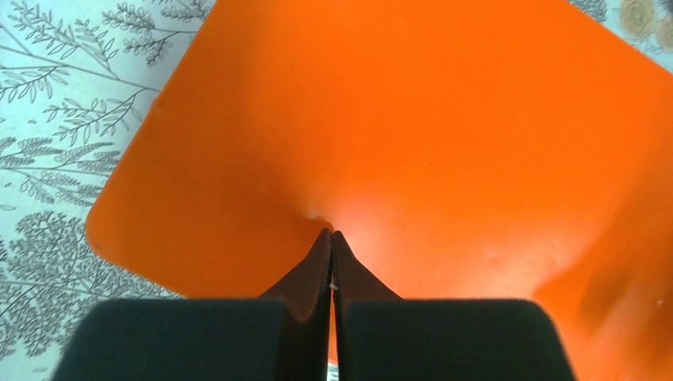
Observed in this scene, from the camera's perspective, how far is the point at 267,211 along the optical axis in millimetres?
142

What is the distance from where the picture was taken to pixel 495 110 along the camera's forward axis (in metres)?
0.161

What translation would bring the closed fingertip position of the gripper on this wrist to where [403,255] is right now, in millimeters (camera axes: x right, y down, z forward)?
(32, 9, 6)

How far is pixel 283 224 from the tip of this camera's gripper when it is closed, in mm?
22

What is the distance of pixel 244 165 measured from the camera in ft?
0.460

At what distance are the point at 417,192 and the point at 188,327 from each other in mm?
134

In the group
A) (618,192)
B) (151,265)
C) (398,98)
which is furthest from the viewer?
(618,192)

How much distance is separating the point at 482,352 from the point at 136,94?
213 mm

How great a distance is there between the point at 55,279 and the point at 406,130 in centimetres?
20.2

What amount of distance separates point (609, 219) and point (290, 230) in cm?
16.9

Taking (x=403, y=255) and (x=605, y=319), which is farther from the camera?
(x=605, y=319)

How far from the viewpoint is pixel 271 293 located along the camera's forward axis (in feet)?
0.268

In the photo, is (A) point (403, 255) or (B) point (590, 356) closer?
(A) point (403, 255)

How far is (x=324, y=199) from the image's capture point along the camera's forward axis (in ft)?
0.483

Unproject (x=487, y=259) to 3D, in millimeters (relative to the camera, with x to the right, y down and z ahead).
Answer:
(72, 31, 165)

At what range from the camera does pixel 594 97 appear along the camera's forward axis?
0.171 meters

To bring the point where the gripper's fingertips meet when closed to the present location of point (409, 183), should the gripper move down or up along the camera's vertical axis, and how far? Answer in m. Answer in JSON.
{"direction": "up", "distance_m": 0.023}

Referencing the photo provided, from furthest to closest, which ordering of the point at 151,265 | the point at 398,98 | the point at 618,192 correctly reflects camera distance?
the point at 618,192
the point at 398,98
the point at 151,265

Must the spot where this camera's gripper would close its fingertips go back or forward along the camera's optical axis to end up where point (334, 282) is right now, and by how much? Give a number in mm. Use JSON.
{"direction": "back", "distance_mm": 56}

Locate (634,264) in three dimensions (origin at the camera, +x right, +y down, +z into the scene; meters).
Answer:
(0.164, 0.039, 0.186)

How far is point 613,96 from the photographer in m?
0.174

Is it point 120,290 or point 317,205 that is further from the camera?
point 120,290

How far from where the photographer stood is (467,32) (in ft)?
0.514

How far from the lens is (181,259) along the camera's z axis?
13.4 cm

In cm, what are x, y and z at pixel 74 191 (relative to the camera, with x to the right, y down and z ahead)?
(-14.3, -0.1, 18.3)

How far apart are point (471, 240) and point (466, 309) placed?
0.139 meters

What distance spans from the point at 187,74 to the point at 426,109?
10.3cm
